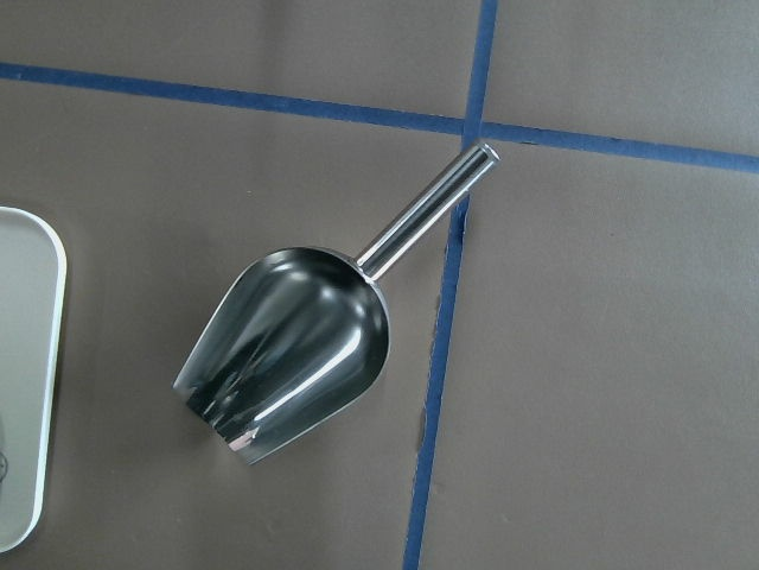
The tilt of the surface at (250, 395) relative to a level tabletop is 13 deg.
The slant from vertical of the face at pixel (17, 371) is 88 deg.
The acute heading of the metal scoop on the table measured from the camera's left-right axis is 42 deg.
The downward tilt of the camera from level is 86 deg.
